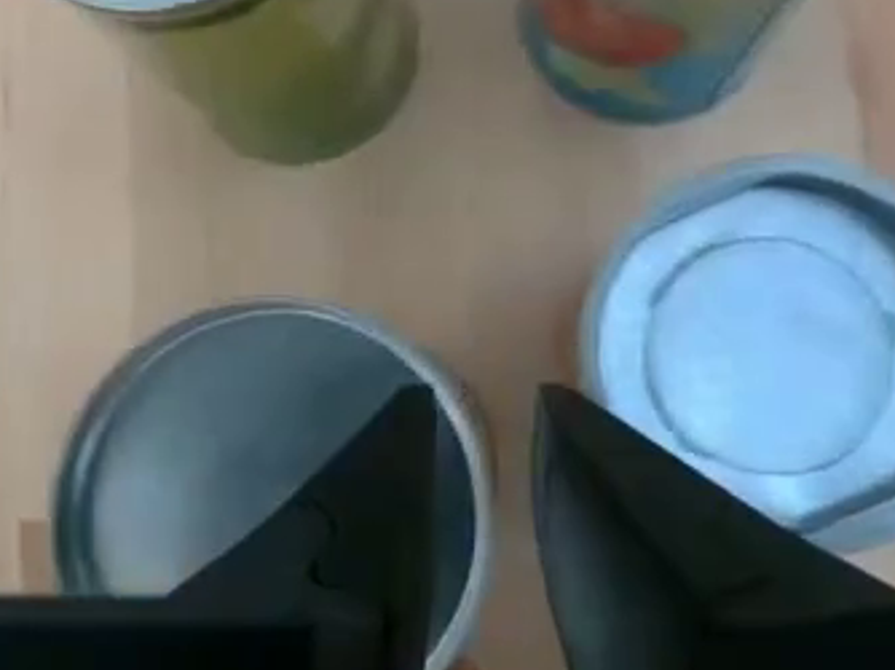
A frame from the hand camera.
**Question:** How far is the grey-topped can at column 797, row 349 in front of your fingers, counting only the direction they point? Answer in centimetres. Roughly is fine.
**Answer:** 4

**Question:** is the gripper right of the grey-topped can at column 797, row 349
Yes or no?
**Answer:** no

